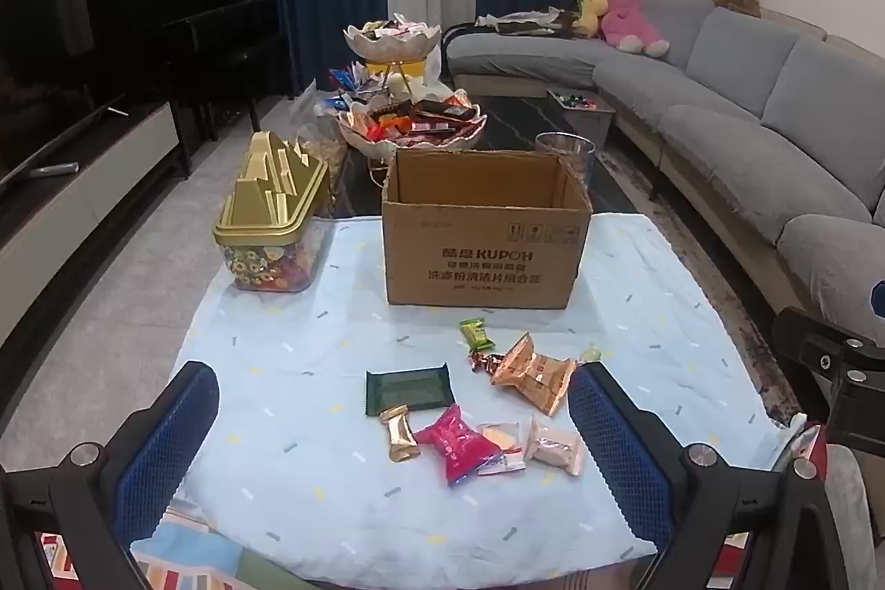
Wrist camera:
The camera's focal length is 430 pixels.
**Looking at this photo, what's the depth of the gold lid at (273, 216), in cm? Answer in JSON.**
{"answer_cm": 51}

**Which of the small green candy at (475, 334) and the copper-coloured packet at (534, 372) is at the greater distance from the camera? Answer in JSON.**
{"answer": "small green candy"}

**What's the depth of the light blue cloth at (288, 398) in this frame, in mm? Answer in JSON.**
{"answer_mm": 427}

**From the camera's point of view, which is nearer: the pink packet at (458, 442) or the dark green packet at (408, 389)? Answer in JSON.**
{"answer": "pink packet"}

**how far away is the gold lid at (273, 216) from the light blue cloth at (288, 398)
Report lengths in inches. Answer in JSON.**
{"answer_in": 9}

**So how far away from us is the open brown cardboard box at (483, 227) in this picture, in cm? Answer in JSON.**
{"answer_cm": 45}

